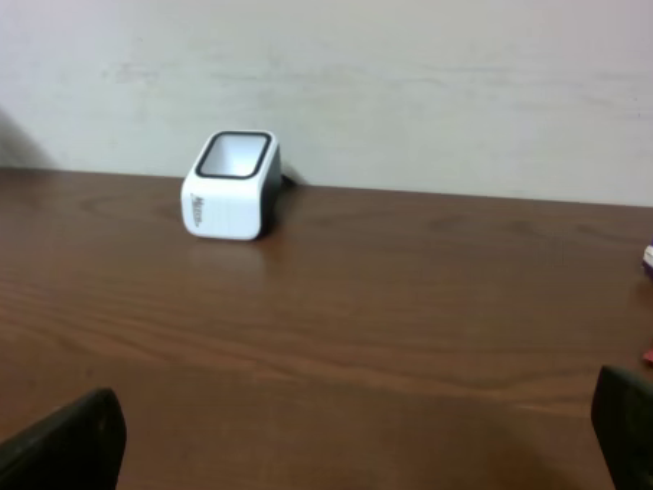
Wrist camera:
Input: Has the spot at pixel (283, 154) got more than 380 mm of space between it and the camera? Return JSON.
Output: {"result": true}
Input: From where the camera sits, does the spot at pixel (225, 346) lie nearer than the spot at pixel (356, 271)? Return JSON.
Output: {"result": true}
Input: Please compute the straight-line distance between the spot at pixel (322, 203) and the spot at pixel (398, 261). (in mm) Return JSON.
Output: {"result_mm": 159}
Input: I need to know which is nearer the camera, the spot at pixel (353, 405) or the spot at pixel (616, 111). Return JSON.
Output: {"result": "spot at pixel (353, 405)"}
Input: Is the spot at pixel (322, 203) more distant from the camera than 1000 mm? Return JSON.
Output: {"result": false}
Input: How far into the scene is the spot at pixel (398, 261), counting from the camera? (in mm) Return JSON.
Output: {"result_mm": 466}
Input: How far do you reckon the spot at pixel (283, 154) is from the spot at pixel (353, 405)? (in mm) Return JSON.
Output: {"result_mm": 398}
